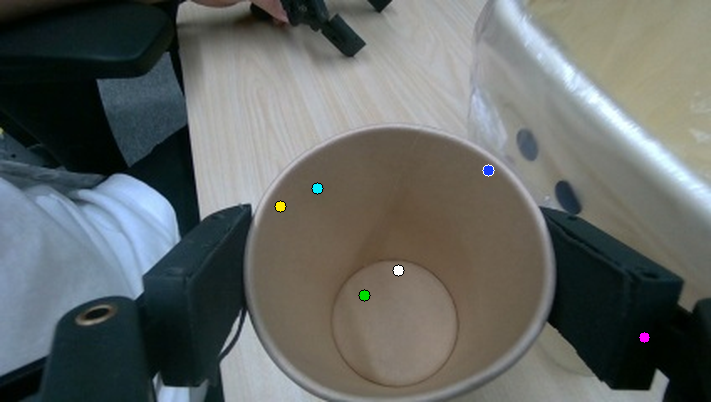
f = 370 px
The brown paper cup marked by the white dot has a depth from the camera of 0.167 m.
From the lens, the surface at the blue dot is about 0.093 m away.
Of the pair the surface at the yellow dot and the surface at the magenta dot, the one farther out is the surface at the yellow dot.
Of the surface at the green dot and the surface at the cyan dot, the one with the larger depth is the surface at the green dot.
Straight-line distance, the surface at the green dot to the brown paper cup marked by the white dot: 0.019 m.
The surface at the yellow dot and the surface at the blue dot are 0.055 m apart.
